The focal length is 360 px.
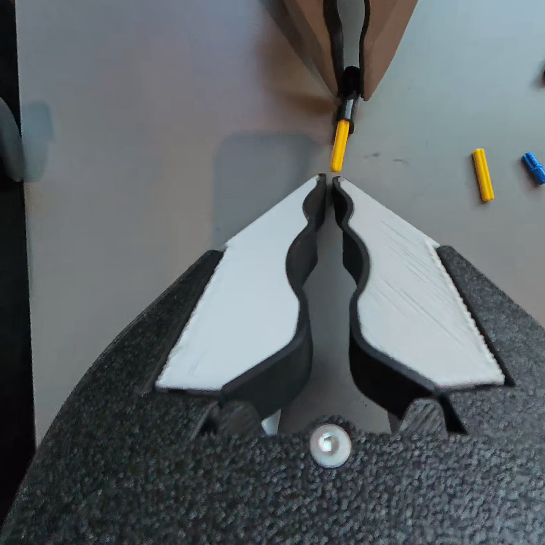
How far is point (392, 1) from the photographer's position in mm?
102

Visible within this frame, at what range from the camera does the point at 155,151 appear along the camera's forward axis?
15.5 centimetres

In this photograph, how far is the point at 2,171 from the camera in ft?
0.480

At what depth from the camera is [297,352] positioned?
73mm

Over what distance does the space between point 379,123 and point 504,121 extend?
5.9 cm

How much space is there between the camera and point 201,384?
0.071 m

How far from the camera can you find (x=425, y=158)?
14.5 cm

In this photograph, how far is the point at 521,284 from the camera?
14.1cm

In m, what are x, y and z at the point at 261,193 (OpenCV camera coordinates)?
(-0.003, -0.035, 0.151)

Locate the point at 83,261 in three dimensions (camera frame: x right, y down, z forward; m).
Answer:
(-0.072, -0.007, 0.157)

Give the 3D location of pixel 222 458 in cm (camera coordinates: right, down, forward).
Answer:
(-0.6, 2.5, 5.7)

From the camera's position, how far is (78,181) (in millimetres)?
158

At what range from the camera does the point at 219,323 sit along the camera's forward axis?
0.080 m
